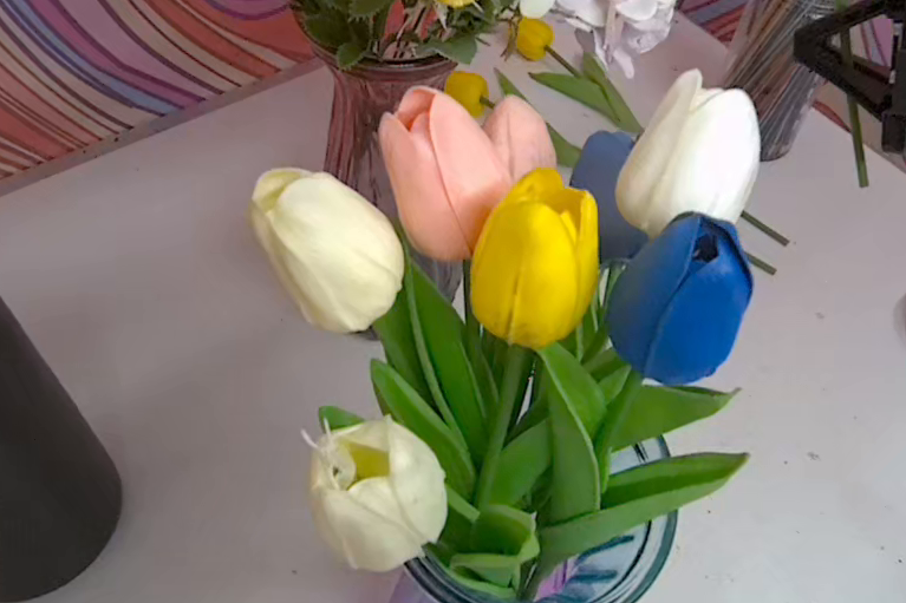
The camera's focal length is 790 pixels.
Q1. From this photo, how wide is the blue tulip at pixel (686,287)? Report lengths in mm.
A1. ~30 millimetres.

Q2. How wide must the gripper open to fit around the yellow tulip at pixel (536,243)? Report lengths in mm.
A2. ~32 millimetres.

